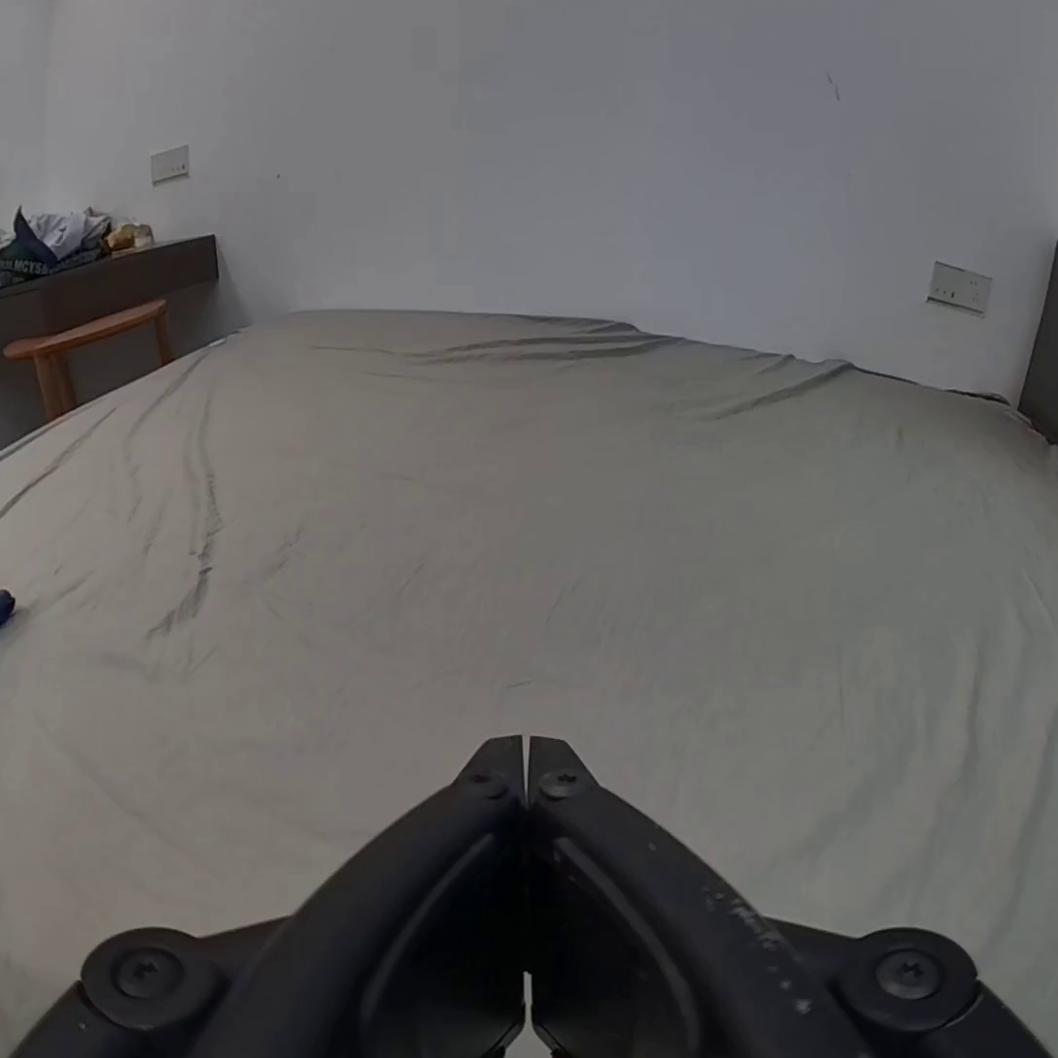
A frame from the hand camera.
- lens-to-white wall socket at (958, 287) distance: 1002mm.
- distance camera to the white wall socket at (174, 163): 1226mm.
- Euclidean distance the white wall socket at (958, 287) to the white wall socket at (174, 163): 2192mm.
